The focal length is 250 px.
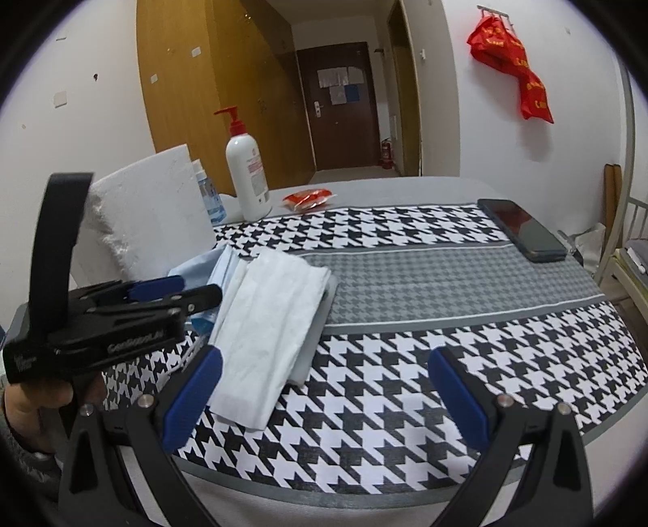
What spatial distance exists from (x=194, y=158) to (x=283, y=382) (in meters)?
1.614

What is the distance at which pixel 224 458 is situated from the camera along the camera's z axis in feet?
0.372

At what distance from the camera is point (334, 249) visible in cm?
28.6

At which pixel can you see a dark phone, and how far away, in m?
[522,228], 0.245 m

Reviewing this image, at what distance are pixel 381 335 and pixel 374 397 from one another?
0.170 ft

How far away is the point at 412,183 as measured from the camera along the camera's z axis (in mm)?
439

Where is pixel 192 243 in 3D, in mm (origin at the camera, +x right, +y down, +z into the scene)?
(-173, -42, 292)

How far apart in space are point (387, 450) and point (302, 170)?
122.52 inches

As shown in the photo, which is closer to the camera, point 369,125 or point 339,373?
point 339,373

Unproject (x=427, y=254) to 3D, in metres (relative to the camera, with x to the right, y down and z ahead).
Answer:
(0.111, -0.023, 0.251)

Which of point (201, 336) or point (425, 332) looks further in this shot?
point (201, 336)

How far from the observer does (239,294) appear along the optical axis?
17.3 cm

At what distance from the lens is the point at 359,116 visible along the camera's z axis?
3.082 metres

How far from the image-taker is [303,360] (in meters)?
0.163

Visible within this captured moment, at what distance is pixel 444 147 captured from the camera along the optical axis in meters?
1.233

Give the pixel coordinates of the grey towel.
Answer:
(324, 312)

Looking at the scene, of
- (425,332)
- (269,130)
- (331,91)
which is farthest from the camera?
(331,91)

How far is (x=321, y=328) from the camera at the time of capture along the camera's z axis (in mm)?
188

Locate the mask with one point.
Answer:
[215,267]

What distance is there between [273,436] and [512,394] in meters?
0.156

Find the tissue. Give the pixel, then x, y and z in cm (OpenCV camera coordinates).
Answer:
(271,316), at (-3.4, 2.6, 15.7)
